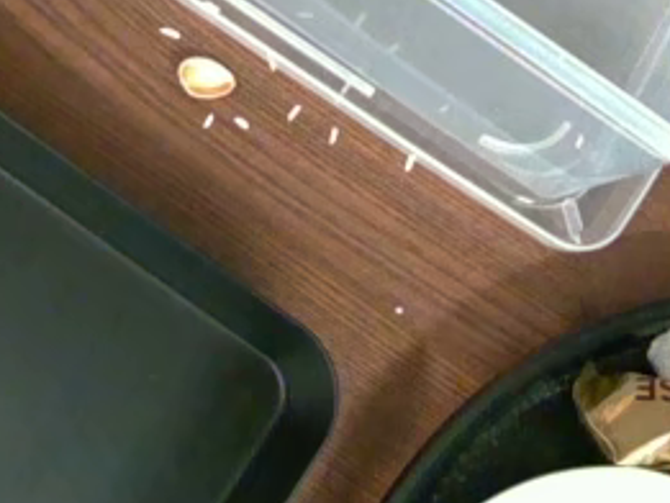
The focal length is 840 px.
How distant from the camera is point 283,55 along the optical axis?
0.309 m

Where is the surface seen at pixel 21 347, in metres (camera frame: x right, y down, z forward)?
(-0.103, 0.031, 0.276)

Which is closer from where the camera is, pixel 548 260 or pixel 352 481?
pixel 352 481

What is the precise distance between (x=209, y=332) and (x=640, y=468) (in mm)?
153

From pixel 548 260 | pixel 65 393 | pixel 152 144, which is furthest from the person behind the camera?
pixel 548 260

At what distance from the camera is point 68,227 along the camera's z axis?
0.932 feet

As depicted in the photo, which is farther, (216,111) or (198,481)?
(216,111)

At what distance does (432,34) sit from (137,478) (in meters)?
0.181

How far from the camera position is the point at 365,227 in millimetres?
309

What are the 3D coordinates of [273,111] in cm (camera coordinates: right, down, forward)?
(-2.3, -5.2, 30.8)

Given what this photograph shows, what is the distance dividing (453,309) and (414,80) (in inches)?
3.42

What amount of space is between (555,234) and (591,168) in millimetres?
29

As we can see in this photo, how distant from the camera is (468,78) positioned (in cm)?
30.5

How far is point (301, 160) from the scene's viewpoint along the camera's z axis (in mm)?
308

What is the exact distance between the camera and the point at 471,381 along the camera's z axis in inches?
12.15

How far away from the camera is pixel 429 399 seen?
304mm

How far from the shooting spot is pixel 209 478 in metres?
0.283

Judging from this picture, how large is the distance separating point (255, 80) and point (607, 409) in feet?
0.557

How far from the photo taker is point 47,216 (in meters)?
0.283

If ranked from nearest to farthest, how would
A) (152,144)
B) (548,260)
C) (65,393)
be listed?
(65,393), (152,144), (548,260)

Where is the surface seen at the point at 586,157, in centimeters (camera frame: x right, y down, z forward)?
(9.6, -3.6, 31.7)

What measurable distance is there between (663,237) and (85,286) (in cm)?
22.3
